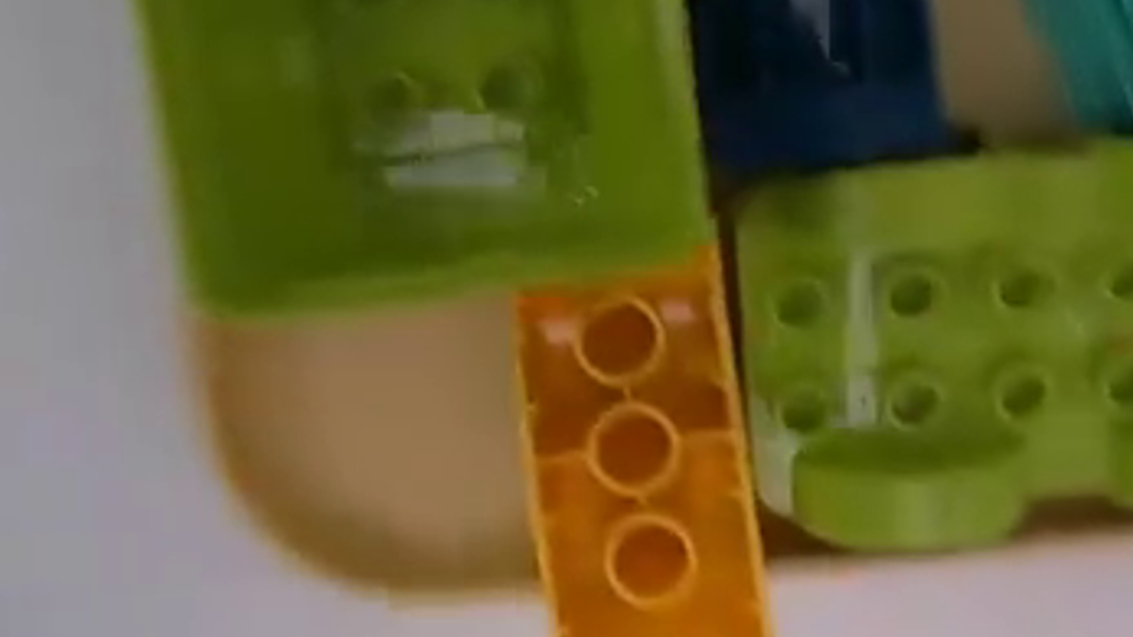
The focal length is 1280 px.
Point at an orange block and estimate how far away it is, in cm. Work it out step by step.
Position in the image: (631, 426)
Opposite edges: (530, 480), (747, 450)
Span in the image = √((747 − 530)² + (480 − 450)²) = 219 px
Physical span ≈ 3.1 cm
Distance from the camera = focal length × physical span / span in the image = 1280 × 3.1 / 219 = 18.1 cm
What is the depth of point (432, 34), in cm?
17.5
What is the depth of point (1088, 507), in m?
0.202
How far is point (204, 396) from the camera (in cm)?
20.3
